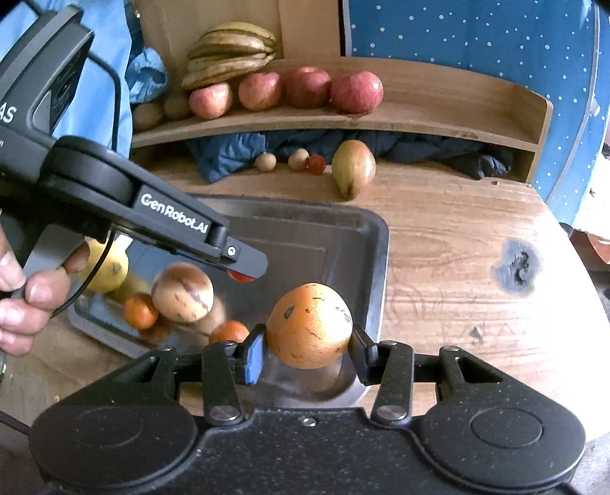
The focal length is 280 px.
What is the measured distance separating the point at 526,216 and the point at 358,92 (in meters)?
0.266

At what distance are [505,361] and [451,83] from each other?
402 millimetres

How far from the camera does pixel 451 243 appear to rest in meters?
0.261

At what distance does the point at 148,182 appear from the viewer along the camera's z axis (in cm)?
8.2

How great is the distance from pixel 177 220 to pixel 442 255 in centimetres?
23.5

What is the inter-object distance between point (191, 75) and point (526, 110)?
1.666 ft

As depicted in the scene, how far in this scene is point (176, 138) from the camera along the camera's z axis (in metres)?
0.367

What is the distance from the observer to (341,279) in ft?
0.793

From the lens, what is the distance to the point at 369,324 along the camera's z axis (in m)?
0.197

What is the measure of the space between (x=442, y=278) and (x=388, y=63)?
0.333 metres

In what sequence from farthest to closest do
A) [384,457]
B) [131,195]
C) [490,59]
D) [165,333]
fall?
1. [490,59]
2. [165,333]
3. [131,195]
4. [384,457]

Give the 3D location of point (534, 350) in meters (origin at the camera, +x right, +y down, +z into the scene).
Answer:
(0.188, 0.073, 0.173)

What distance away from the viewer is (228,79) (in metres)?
0.349

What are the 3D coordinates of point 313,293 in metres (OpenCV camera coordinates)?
(0.002, 0.014, 0.128)

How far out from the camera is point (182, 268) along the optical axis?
0.686ft

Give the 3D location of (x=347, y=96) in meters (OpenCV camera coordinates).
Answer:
(0.049, -0.212, 0.316)

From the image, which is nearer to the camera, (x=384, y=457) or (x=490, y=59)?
(x=384, y=457)

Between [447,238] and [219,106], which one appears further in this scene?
[219,106]

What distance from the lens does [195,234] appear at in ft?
0.347

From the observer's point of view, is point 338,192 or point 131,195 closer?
point 131,195

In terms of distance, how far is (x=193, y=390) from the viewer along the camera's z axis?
17.8 cm

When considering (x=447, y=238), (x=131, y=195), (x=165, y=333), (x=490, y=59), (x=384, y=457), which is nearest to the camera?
(x=384, y=457)

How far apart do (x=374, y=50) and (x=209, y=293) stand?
0.410 m
